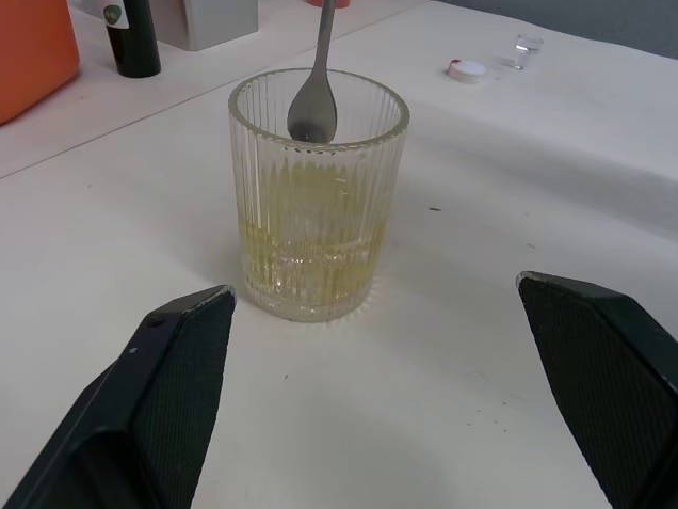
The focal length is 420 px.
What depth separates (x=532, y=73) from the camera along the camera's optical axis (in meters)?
0.47

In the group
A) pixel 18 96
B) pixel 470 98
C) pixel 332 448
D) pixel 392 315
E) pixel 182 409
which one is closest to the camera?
pixel 182 409

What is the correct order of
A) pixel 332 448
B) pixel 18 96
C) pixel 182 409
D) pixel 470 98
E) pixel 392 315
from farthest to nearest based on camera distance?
pixel 470 98
pixel 18 96
pixel 392 315
pixel 332 448
pixel 182 409

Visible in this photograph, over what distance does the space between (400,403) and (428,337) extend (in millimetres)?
38

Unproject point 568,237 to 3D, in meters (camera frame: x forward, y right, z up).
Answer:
(0.262, 0.144, 0.011)

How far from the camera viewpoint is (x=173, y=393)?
0.222 feet

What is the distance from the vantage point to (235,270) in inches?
8.71

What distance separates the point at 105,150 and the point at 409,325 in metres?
0.24

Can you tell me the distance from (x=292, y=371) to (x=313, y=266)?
46 millimetres

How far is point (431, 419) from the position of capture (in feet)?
0.55

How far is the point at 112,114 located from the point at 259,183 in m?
0.24

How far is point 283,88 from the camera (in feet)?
0.58

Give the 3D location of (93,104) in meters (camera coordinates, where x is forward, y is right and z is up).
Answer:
(0.337, -0.200, 0.122)

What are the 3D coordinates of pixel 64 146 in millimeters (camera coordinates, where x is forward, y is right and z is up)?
(291, -192, 75)

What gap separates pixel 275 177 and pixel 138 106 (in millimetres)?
253

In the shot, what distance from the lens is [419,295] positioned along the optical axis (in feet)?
0.71

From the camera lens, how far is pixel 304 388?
0.574 ft

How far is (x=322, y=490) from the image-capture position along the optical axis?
146 millimetres

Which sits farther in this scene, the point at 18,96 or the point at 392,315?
the point at 18,96

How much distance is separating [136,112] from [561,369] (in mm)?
352

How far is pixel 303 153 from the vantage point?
144 millimetres

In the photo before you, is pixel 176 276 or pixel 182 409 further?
pixel 176 276
